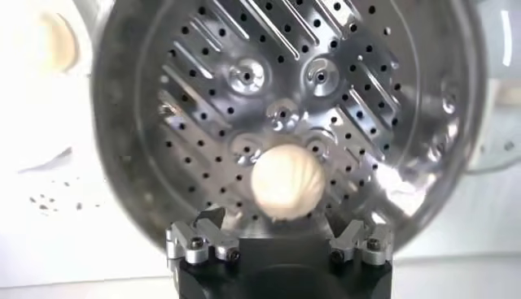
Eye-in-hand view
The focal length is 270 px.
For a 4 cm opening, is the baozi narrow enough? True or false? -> False.
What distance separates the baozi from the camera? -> 25.3 cm.
